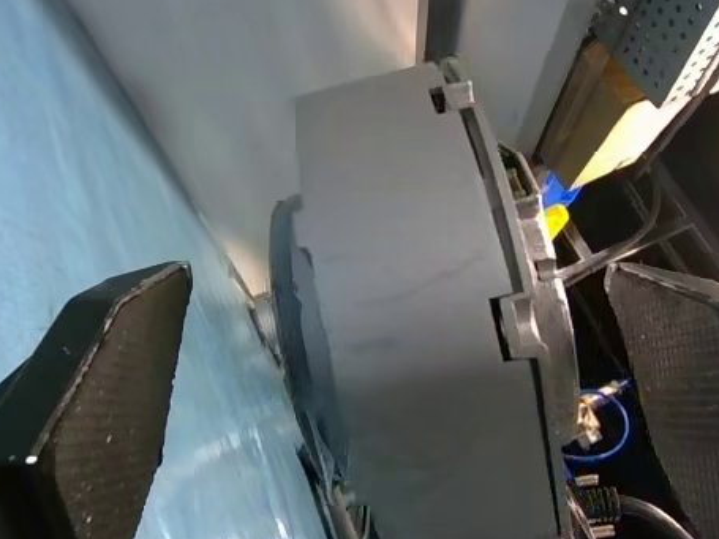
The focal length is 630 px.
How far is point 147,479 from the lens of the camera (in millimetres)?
85

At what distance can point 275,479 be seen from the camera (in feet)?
2.098

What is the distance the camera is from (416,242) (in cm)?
9.4

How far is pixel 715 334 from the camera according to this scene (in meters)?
0.078

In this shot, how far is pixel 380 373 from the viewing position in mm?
92

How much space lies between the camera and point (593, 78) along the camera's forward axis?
69.0 centimetres

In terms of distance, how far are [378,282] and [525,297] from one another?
21 millimetres

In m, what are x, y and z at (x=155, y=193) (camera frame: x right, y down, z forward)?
(-0.205, -0.076, 0.619)

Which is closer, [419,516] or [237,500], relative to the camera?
[419,516]

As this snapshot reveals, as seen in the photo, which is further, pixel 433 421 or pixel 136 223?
pixel 136 223

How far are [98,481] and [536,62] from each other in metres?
0.782

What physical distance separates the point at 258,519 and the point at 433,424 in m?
0.445

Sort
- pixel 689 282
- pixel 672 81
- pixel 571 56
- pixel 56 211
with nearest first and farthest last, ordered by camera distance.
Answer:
1. pixel 689 282
2. pixel 56 211
3. pixel 672 81
4. pixel 571 56

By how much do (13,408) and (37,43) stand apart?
0.425 meters

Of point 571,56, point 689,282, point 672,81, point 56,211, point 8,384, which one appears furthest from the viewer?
point 571,56

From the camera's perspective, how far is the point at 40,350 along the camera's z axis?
0.069 m

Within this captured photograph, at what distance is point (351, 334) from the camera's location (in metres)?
0.092

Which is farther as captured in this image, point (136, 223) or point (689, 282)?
point (136, 223)

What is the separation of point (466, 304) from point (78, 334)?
5.2 centimetres

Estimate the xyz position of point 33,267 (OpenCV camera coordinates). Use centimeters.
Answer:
(-14.1, -0.1, 26.6)

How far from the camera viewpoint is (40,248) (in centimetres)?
28.0

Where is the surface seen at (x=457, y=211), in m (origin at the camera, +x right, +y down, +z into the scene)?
(0.015, -0.009, 0.095)

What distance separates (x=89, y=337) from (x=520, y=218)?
2.57 inches
